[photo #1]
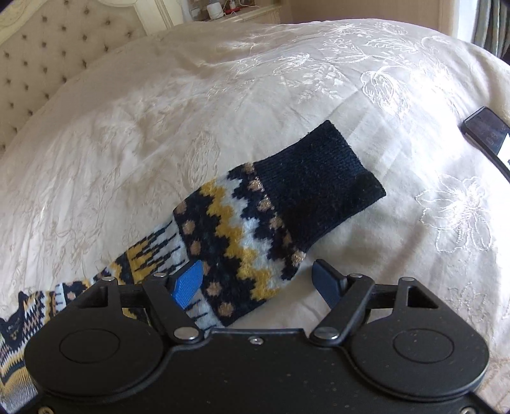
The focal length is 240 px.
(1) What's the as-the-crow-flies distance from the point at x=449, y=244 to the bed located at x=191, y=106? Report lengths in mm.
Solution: approximately 339 mm
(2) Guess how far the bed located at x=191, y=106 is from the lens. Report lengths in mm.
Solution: approximately 311 mm
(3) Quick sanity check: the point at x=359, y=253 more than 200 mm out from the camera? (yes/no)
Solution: no
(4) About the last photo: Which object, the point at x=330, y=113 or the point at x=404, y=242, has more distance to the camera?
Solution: the point at x=330, y=113
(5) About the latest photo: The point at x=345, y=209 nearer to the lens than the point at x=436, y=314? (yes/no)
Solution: no
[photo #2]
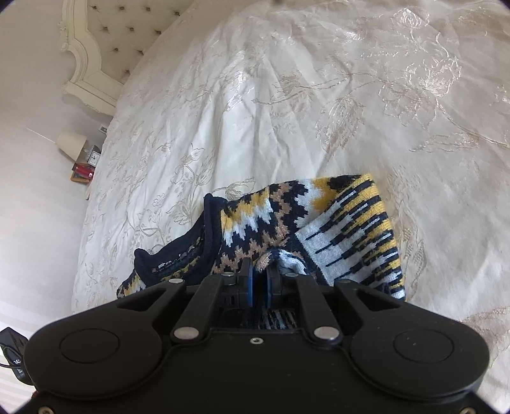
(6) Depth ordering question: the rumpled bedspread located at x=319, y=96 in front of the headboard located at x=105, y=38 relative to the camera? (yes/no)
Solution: yes
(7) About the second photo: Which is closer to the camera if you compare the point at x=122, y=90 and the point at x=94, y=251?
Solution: the point at x=94, y=251
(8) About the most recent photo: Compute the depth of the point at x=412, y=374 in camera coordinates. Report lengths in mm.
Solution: approximately 35 mm
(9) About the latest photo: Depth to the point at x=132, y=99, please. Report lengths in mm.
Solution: approximately 959 mm
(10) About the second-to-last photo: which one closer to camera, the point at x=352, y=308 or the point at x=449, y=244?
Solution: the point at x=352, y=308
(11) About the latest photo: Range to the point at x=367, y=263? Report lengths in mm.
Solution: approximately 138 mm
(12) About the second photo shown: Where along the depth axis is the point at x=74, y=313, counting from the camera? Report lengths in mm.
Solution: approximately 531 mm
